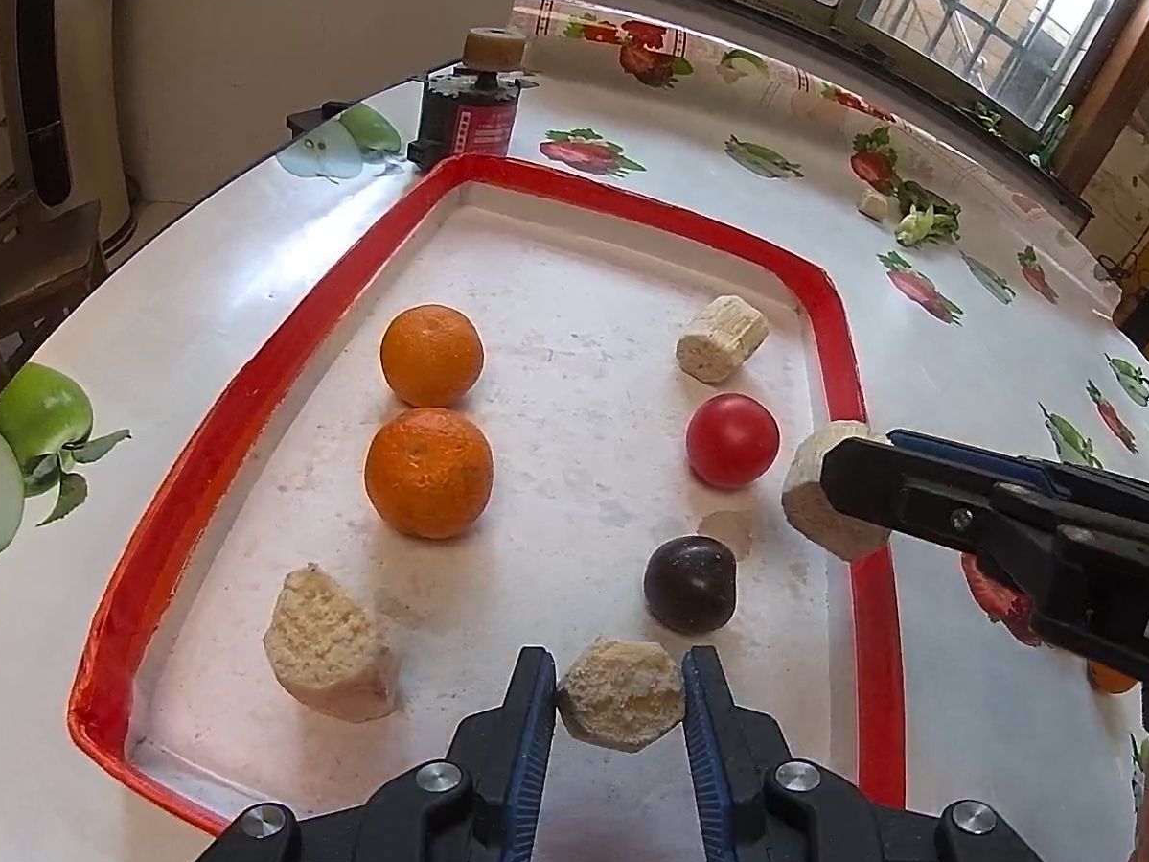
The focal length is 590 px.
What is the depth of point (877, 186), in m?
0.523
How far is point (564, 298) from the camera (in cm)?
24.8
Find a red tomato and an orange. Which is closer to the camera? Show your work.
Red tomato: at (732, 434), depth ≈ 19.2 cm
Orange: at (429, 469), depth ≈ 14.7 cm
Comparison: 14.7 < 19.2
Closer: orange
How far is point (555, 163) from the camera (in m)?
0.340
